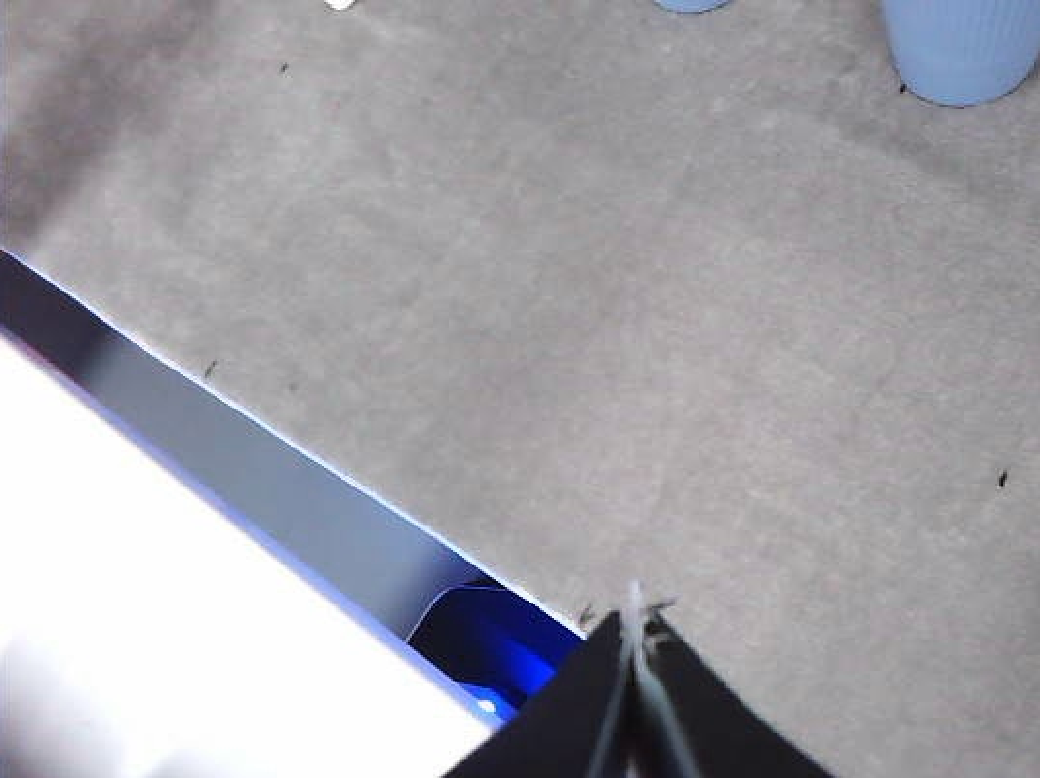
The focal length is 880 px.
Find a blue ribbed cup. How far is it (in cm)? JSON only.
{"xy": [960, 49], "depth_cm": 31.3}
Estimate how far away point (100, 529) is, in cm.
41.8
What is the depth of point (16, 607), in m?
0.42
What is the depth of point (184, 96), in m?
0.46
